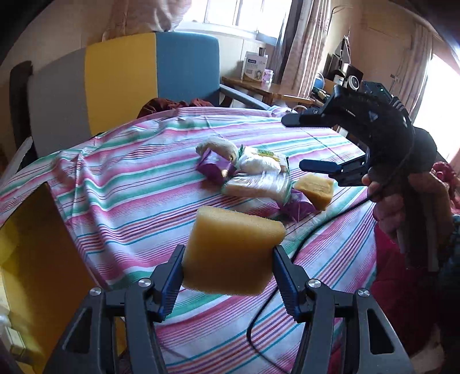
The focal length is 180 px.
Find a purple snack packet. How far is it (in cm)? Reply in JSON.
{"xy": [218, 169], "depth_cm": 27.5}
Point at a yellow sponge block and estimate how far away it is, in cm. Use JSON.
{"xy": [229, 249], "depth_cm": 10.4}
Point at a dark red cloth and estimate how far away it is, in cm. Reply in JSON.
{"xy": [158, 104], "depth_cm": 55.7}
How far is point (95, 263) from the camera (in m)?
0.160
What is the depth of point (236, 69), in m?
1.133
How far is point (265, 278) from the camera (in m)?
0.110
